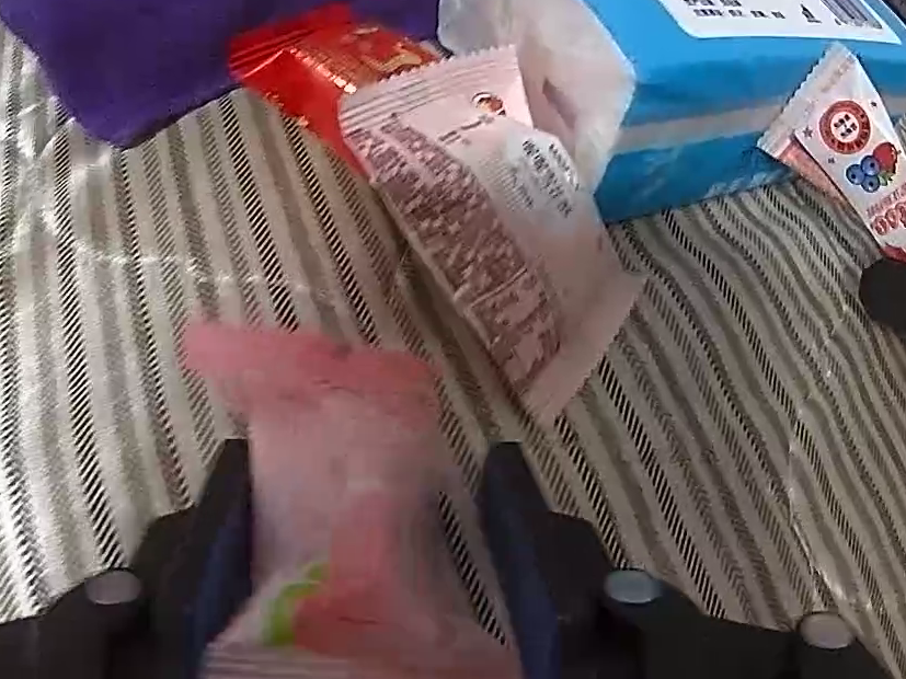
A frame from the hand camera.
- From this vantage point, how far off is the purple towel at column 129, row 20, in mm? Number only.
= 153
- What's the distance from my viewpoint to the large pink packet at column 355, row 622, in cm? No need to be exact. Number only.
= 9
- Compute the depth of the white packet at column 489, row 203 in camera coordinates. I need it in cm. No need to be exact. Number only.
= 14
